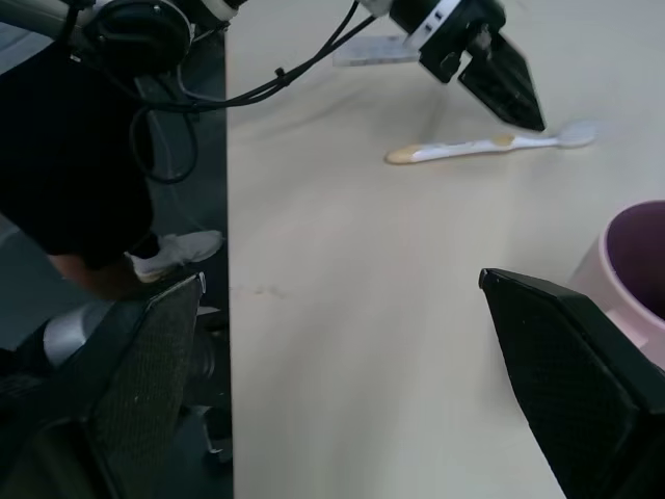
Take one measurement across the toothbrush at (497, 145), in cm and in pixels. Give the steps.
Real size ≈ 18.3 cm
Edges: (387, 161), (597, 131)
Size in pixels = √((597 − 387)² + (161 − 131)²) = 212 px
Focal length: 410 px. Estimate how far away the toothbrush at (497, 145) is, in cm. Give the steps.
Depth = focal length × real size ÷ size in pixels = 410 × 18.3 ÷ 212 = 35.4 cm
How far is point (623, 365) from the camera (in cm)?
6.2
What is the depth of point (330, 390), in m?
0.248
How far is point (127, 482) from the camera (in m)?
0.062
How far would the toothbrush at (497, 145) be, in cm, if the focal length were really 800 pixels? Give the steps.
Depth = focal length × real size ÷ size in pixels = 800 × 18.3 ÷ 212 = 69.1 cm
